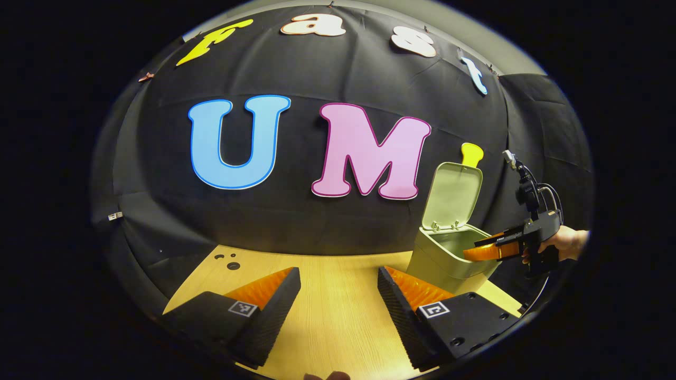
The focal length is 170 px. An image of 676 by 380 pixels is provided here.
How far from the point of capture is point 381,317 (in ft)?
1.08

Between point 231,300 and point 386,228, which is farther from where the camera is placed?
point 386,228

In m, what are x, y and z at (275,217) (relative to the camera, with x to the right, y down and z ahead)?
(-0.196, 0.083, 0.504)

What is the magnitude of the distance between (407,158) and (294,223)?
0.43 meters

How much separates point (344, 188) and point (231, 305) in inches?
17.68

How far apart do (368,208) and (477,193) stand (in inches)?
13.99

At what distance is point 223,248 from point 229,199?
317 mm

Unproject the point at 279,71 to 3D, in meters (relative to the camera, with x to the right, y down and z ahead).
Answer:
(-0.166, -0.397, 0.338)

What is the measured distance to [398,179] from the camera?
1.669 ft

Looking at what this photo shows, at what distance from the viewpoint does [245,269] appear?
0.48 m

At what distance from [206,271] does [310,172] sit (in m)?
0.55

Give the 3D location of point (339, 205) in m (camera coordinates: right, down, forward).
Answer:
(0.006, 0.038, 0.516)

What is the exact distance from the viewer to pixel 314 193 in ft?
1.59

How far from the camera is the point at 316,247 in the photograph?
59.0 centimetres

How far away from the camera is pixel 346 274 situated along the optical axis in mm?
531

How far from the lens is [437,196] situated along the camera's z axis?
0.37 meters

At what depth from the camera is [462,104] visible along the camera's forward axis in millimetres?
442

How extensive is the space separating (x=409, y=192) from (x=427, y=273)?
310 mm

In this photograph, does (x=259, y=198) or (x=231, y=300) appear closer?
(x=231, y=300)

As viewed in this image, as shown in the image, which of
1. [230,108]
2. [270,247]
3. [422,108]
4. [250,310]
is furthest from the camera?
[270,247]

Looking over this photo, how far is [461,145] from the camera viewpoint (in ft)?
1.64

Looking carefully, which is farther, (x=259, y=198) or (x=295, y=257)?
(x=295, y=257)

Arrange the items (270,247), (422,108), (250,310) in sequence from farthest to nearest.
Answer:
(270,247) > (422,108) > (250,310)
